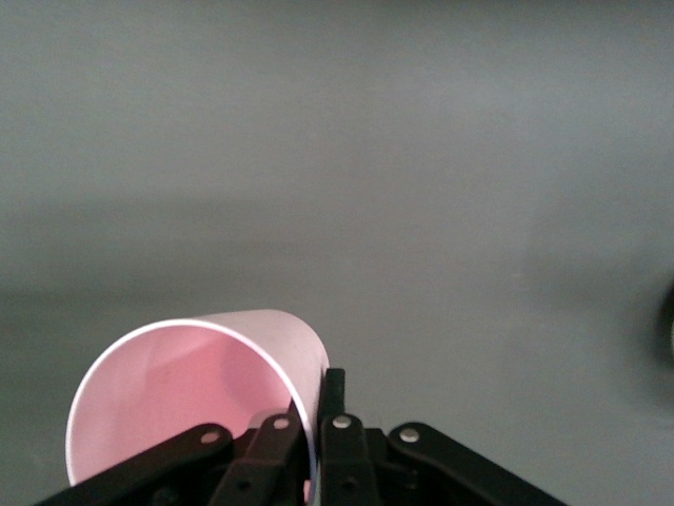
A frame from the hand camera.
### Which one is closer up, the spot at <254, 251> or the pink cup located at <191, 385>? Answer in a sentence.
I'd say the pink cup located at <191, 385>.

### Need the camera-distance difference: the spot at <622, 470> minus the spot at <573, 206>. Tell me briefly.
by 5.4 in

### Of the spot at <510, 47> and the spot at <53, 287>, which sits deeper in the scene? Answer in a sentence.
The spot at <53, 287> is more distant.

### Camera-to-spot at <26, 322> range? Tell me briefly.
Close to 22.1 in.

### What's the distance between the pink cup located at <191, 385> and the spot at <254, 251>? Tell me briefly.
roughly 13.8 in

### Could you tell me how far apart the spot at <573, 206> and the spot at <569, 487> really are? Tell me briefly.
Just about 18.4 in.

### Tell me the distance from the camera to the spot at <569, 487>. Tell me briefly.
25.6 in, roughly.

